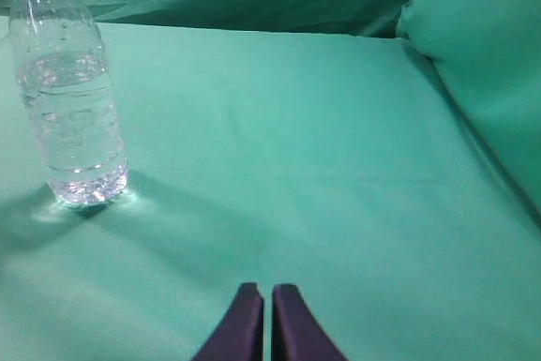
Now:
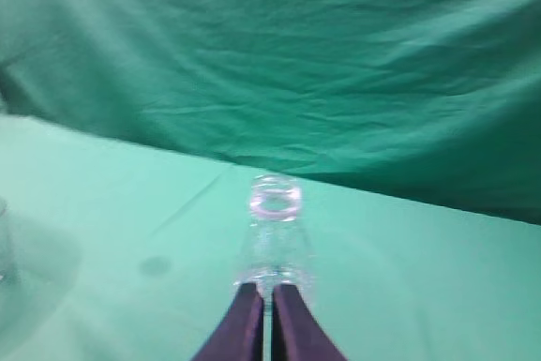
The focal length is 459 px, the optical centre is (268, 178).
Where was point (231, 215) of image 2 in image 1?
hidden
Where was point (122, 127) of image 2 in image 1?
out of view
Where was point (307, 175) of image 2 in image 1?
[118, 20]
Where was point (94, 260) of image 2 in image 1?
out of view
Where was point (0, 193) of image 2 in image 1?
out of view
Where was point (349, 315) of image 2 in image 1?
[167, 119]
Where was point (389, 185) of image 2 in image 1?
[202, 18]
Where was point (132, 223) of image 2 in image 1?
out of view
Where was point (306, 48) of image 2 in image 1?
out of view
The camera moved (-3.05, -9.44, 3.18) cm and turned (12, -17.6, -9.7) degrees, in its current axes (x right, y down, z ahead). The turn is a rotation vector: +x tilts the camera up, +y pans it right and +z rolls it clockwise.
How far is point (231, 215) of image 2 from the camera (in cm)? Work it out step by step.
Match in image 1: hidden, so can't triangulate
Estimated depth ≈ 59.7 cm
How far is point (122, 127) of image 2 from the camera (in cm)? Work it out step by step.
Match in image 1: out of view, so can't triangulate
Estimated depth ≈ 83.5 cm
